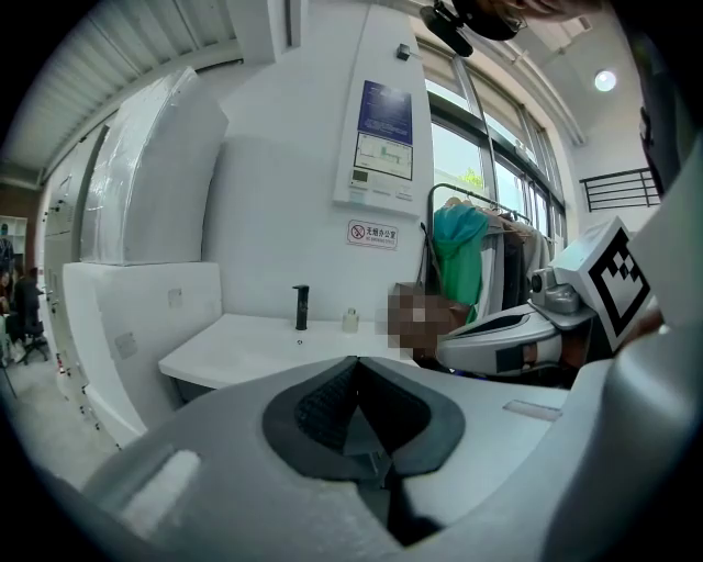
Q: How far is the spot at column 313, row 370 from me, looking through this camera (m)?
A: about 0.084 m
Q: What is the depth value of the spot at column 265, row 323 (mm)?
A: about 614 mm
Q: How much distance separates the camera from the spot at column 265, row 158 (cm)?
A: about 62.0 cm
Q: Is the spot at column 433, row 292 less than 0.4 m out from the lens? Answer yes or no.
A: no
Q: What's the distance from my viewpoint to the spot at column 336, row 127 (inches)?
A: about 26.0 in
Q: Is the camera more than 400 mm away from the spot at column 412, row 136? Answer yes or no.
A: yes
